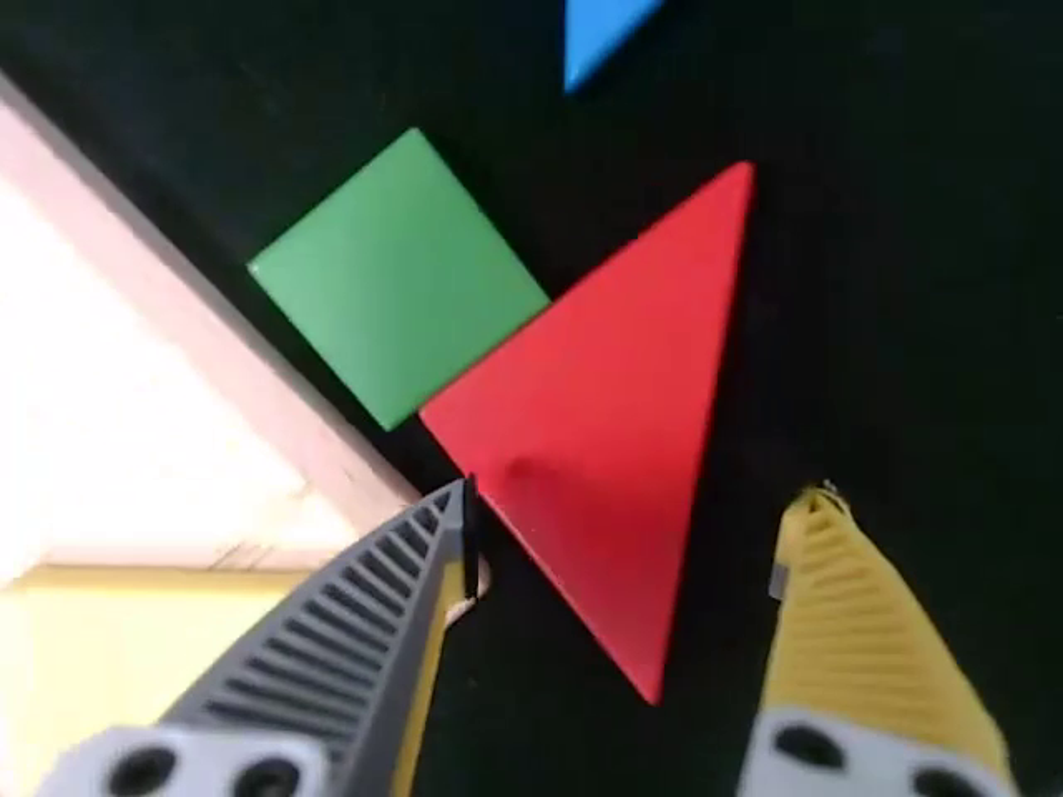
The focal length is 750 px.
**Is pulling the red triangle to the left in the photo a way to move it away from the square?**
no

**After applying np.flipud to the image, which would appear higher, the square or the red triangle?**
the red triangle

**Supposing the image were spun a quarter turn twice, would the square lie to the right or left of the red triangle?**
right

